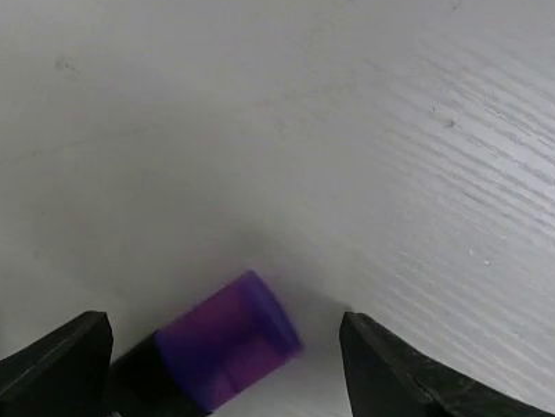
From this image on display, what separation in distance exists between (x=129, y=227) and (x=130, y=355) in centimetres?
3.6

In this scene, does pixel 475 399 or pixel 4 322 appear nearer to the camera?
pixel 475 399

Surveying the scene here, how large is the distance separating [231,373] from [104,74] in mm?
88

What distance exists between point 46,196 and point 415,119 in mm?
104

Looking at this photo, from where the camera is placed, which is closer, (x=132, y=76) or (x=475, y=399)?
(x=475, y=399)

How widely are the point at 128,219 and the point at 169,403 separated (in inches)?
2.07

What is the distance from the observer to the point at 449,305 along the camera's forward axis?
14.6 cm

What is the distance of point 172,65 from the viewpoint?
0.487 ft

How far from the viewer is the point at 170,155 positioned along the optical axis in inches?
5.90

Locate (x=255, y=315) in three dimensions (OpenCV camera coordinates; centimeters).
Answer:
(-0.6, 2.6, 13.2)

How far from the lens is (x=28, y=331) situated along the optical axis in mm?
156

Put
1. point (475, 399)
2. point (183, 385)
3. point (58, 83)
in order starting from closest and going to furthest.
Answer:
point (475, 399) → point (183, 385) → point (58, 83)

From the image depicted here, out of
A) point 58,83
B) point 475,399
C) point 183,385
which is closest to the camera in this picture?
point 475,399

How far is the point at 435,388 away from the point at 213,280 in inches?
3.05

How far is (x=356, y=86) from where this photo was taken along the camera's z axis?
0.476ft

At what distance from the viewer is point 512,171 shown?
0.470 ft

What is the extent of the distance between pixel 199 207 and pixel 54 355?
60 mm

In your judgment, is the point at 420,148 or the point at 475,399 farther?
the point at 420,148

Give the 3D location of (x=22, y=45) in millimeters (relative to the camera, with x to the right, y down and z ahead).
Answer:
(-71, -45, 151)

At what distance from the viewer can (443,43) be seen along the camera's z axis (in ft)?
0.469

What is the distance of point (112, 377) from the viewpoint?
0.448ft

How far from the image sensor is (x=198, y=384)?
0.428 feet

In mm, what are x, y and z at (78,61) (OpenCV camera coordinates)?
(-55, -40, 150)
